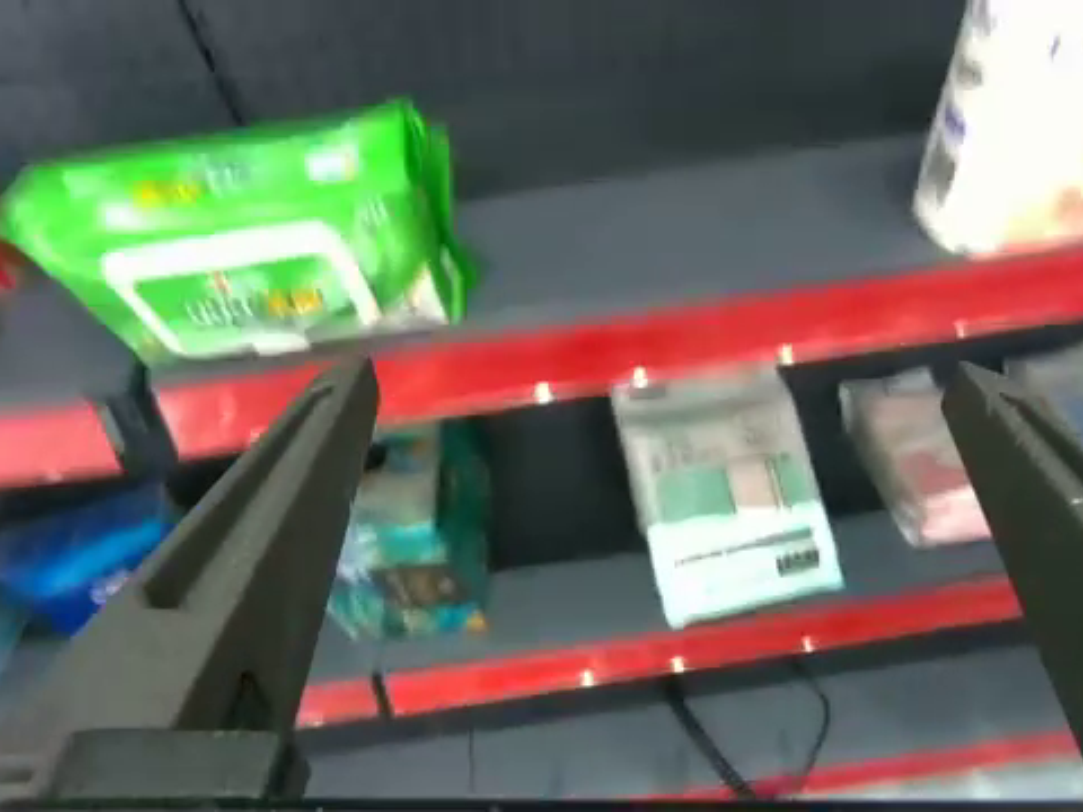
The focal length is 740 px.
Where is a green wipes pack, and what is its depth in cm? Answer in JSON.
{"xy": [242, 228], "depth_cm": 36.1}
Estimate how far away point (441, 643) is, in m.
0.79
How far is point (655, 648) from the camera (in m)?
0.76
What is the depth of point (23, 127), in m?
0.63
